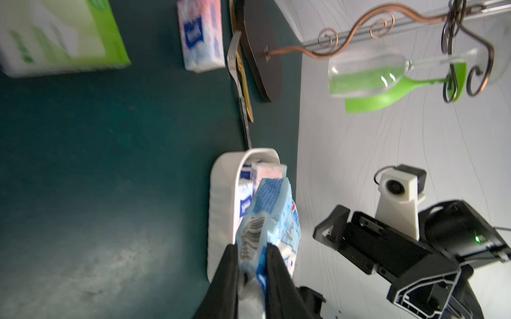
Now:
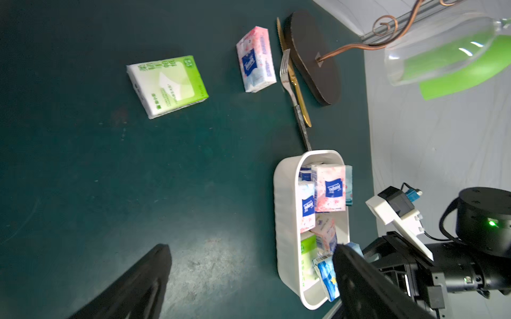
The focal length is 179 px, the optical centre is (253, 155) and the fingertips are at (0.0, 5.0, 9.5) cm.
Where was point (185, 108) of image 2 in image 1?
[88, 73]
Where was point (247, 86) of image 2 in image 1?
[188, 62]
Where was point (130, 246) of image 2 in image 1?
out of view
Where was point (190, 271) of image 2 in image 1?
[85, 305]
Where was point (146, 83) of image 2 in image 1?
out of view
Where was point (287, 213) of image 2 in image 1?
[223, 214]
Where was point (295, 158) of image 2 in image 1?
[237, 155]
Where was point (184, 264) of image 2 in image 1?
[74, 298]
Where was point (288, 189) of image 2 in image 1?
[227, 188]
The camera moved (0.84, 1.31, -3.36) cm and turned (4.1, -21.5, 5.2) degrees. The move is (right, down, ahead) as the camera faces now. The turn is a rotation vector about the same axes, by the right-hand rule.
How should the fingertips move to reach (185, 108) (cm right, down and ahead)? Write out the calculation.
Same point in image 1: (88, 73)
Lens distortion: small
Without the rotation = (88, 73) rotated by (-4.1, 21.5, -5.2) degrees = (182, 113)
Parallax in y = 113 − 108 = 5 px, too small to triangulate
Depth ≈ 23.6 cm
Right of the camera ≈ -9.0 cm
Down from the camera ≈ -5.8 cm
Offset = (right, down, depth) − fingertips = (-9.0, -5.8, 23.6) − (0.0, 5.0, 9.5) = (-9.0, -10.8, 14.1) cm
Between the fingers? no
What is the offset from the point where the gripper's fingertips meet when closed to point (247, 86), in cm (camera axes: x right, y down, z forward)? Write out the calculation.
Same point in image 1: (188, 62)
Lens distortion: small
Without the rotation = (188, 62) rotated by (-4.1, 21.5, -5.2) degrees = (252, 86)
Parallax in x = 252 − 247 = 5 px, too small to triangulate
Depth ≈ 28.9 cm
Right of the camera ≈ -1.0 cm
Down from the camera ≈ -10.4 cm
Offset = (right, down, depth) − fingertips = (-1.0, -10.4, 28.9) − (0.0, 5.0, 9.5) = (-1.0, -15.4, 19.4) cm
Between the fingers? no
